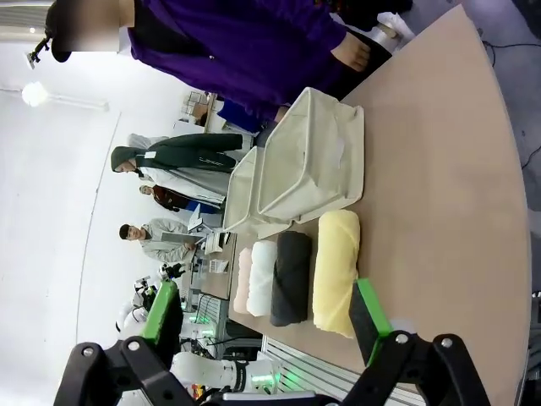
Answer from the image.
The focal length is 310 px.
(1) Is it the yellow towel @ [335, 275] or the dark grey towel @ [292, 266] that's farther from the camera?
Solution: The dark grey towel.
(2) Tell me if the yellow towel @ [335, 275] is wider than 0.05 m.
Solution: Yes.
